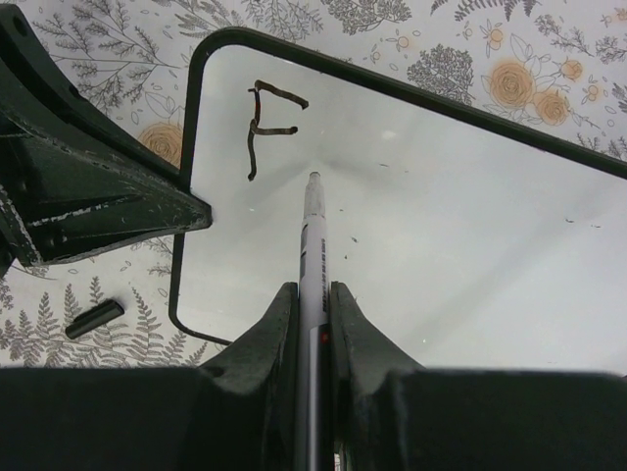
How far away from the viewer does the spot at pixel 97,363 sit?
Roughly 12.4 inches
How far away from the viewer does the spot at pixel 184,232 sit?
Roughly 8.5 inches
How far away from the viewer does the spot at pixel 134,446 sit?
Roughly 1.2 inches
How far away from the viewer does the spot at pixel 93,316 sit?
Roughly 12.1 inches
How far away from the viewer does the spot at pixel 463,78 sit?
Roughly 13.8 inches
